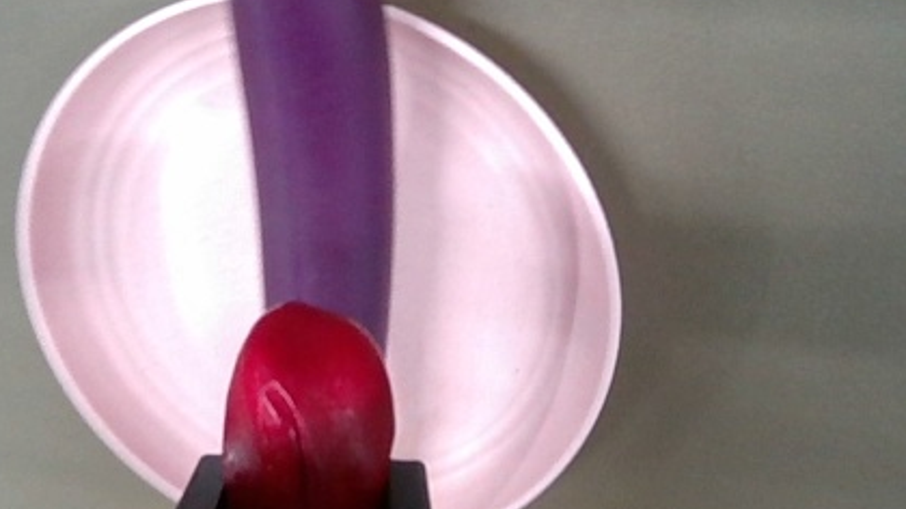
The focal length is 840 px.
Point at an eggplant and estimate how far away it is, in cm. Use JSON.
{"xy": [313, 128], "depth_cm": 20.8}
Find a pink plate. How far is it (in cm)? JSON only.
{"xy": [508, 303], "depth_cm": 26.7}
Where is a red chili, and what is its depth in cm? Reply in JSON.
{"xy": [307, 432], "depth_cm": 13.0}
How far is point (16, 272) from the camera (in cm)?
32.5
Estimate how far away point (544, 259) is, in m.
0.26
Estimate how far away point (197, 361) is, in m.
0.31
